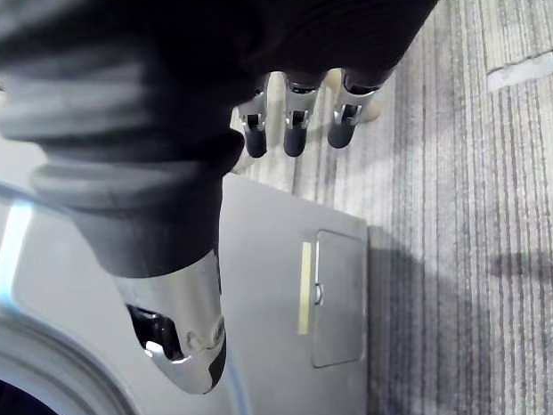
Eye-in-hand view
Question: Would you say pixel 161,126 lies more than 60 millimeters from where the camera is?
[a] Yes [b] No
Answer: [b] No

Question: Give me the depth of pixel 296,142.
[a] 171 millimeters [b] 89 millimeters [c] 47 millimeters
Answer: [a] 171 millimeters

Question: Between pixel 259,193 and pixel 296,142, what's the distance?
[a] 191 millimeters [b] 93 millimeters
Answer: [b] 93 millimeters

